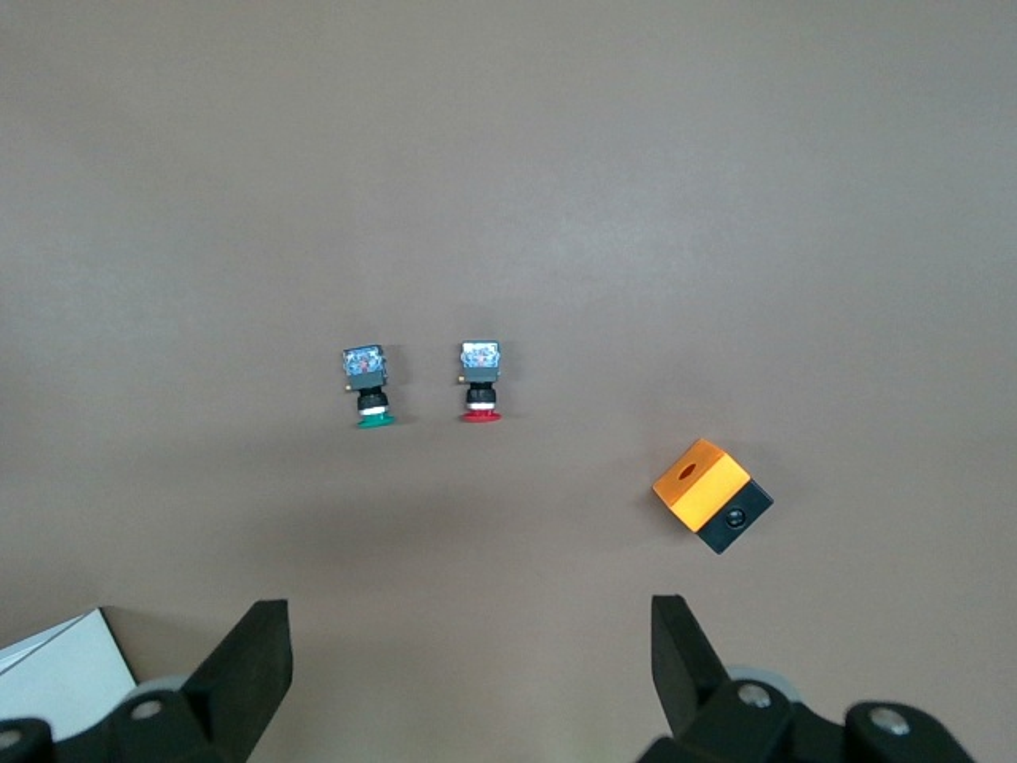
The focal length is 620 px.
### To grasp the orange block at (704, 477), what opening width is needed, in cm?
7.1 cm.

